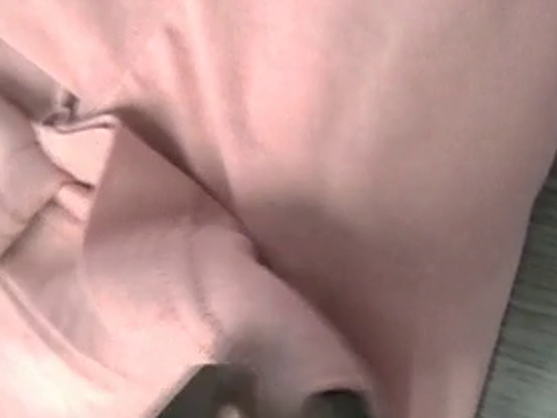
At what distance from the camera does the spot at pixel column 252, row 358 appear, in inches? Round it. 5
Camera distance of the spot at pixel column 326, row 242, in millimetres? 159
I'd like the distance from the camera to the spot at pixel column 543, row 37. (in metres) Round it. 0.13
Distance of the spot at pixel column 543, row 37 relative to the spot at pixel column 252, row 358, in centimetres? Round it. 7
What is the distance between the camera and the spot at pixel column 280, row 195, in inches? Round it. 6
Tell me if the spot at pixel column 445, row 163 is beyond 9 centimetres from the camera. Yes
